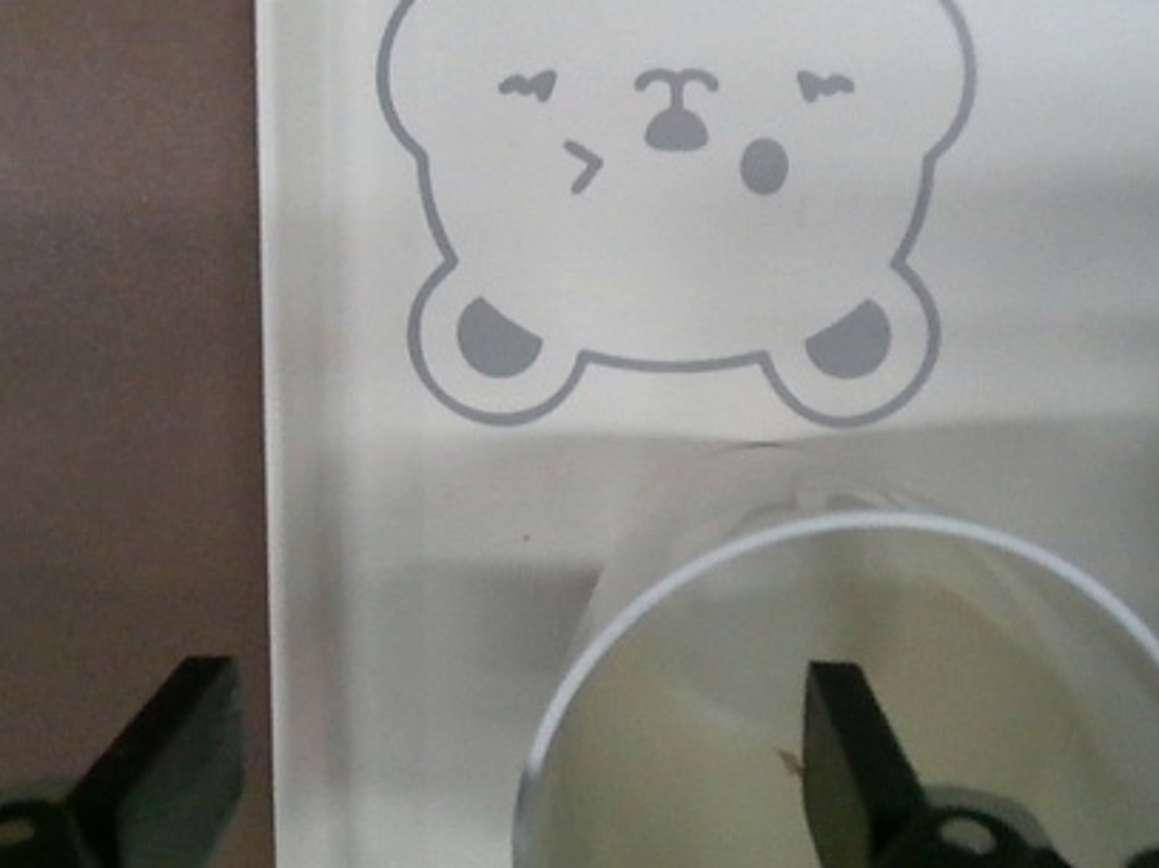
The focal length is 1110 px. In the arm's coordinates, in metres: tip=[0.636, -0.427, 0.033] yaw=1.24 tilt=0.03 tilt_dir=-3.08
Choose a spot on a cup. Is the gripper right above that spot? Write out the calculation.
Cup: at (667, 866)
Going straight down, the gripper lands at: (520, 734)
Offset right in the picture: about 0.022 m
Offset up in the picture: about -0.017 m
Picture right, in the arm's axes = (cos(yaw), sin(yaw)) = (cos(1.24), sin(1.24)) = (0.325, 0.946)
Picture up, in the arm's axes = (-sin(yaw), cos(yaw)) = (-0.946, 0.325)
Move = offset right * picture right + offset up * picture up = 0.022 * (0.325, 0.946) + (-0.017) * (-0.946, 0.325) = (0.023, 0.015) m
Goal = tip + move = (0.636, -0.427) + (0.023, 0.015) = (0.659, -0.412) m
Length of the move = sqrt(0.023^2 + 0.015^2) = 0.027 m
Lined up (within 0.02 m)? 0.027 >= 0.02, so no
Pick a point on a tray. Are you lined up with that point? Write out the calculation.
Tray: at (1015, 155)
Going straight down, the gripper lands at: (520, 734)
Offset right in the picture: about 0.086 m
Offset up in the picture: about 0.087 m
Picture right, in the arm's axes = (cos(yaw), sin(yaw)) = (cos(1.24), sin(1.24)) = (0.325, 0.946)
Picture up, in the arm's axes = (-sin(yaw), cos(yaw)) = (-0.946, 0.325)
Move = offset right * picture right + offset up * picture up = 0.086 * (0.325, 0.946) + 0.087 * (-0.946, 0.325) = (-0.054, 0.110) m
Goal = tip + move = (0.636, -0.427) + (-0.054, 0.110) = (0.582, -0.317) m
Length of the move = sqrt((-0.054)^2 + 0.110^2) = 0.123 m
Lined up (within 0.02 m)? 0.123 >= 0.02, so no
